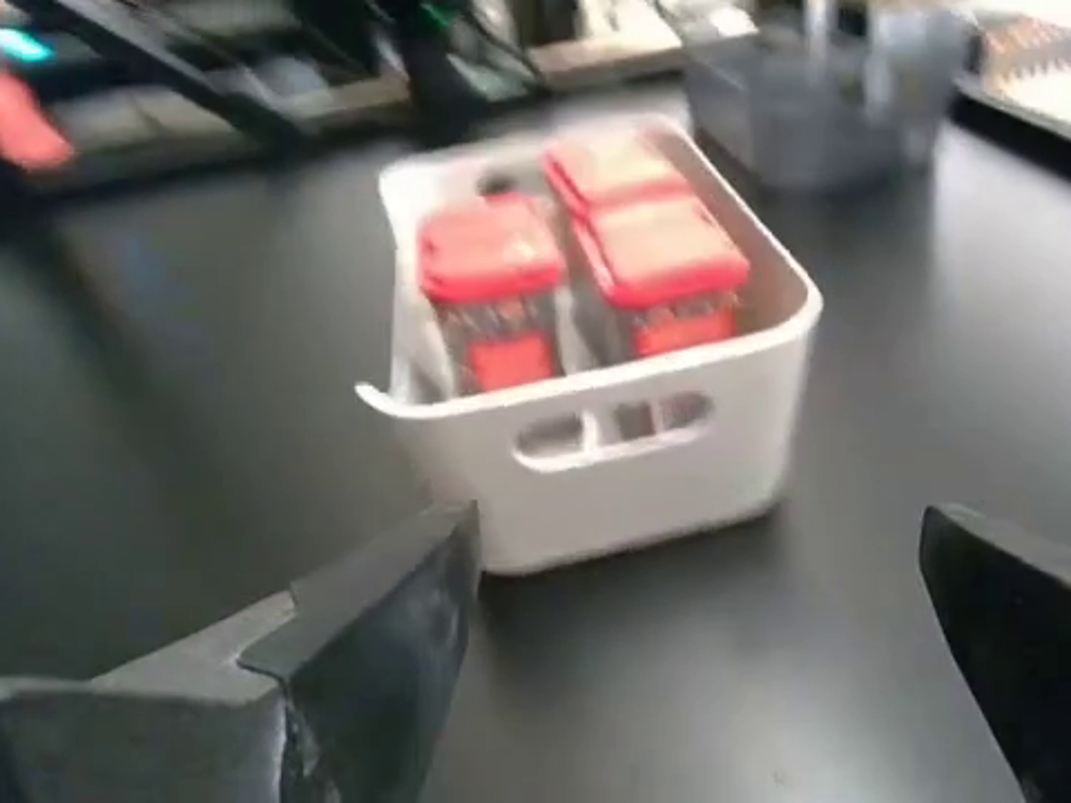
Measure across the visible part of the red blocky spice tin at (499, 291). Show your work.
True span ≈ 4.9 cm
Opposite edges: (436, 307), (562, 277)
Span in pixels = sqrt((562 - 436)^2 + (307 - 277)^2) = 130 px
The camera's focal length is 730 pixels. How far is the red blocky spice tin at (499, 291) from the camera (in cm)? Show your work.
Distance = focal length * true span / span in pixels = 730 * 4.9 / 130 = 27.5 cm
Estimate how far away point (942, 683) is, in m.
0.202
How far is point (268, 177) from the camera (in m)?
0.559
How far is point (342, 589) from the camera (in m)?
0.074
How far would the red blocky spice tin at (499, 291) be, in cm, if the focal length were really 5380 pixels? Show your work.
Distance = focal length * true span / span in pixels = 5380 * 4.9 / 130 = 202.8 cm
